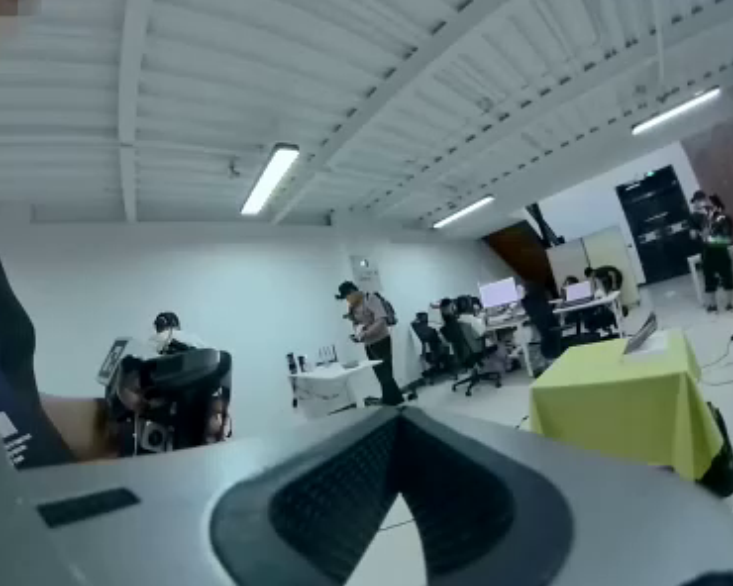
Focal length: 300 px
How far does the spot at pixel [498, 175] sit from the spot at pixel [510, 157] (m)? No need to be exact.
0.6 m.
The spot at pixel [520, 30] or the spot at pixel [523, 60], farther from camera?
The spot at pixel [523, 60].
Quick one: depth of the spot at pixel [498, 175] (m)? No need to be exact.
4.3 m.
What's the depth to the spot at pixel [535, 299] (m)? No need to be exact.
2.9 m.
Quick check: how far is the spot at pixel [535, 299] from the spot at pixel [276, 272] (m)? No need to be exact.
3.2 m.
